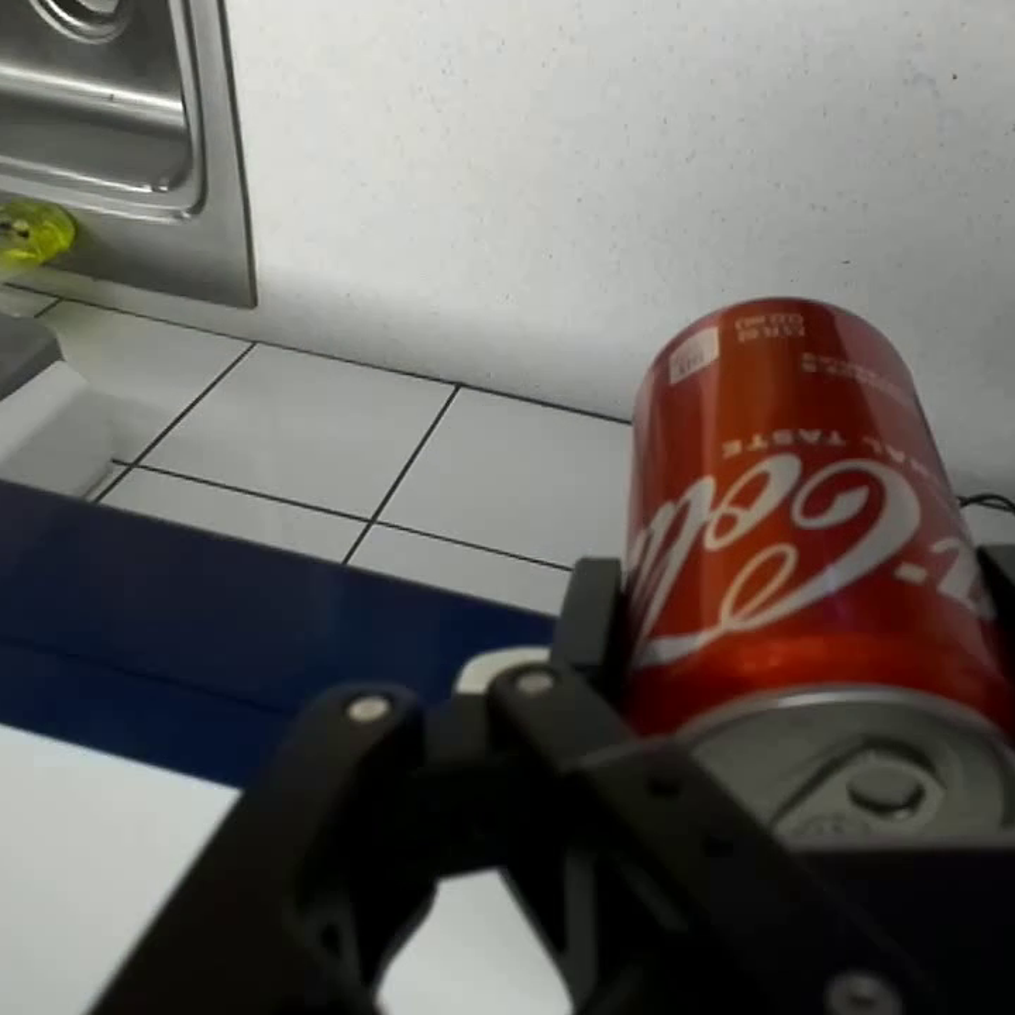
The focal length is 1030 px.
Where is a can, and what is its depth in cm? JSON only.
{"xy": [801, 566], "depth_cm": 13.8}
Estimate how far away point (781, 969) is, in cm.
7.2
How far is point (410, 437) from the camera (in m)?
0.89
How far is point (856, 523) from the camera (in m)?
0.14
